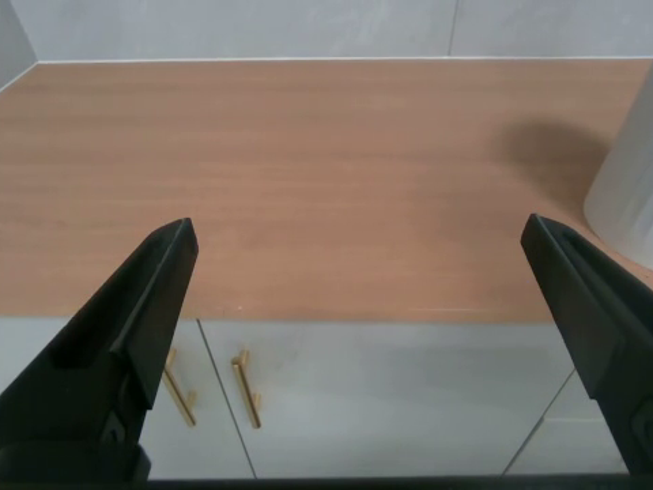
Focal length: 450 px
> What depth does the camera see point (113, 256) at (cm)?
40.9 centimetres
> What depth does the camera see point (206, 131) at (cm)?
57.9 centimetres
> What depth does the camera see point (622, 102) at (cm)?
62.2 centimetres
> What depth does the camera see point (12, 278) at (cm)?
39.5 centimetres
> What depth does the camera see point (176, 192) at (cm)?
47.9 centimetres
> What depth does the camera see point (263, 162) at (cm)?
51.8 centimetres
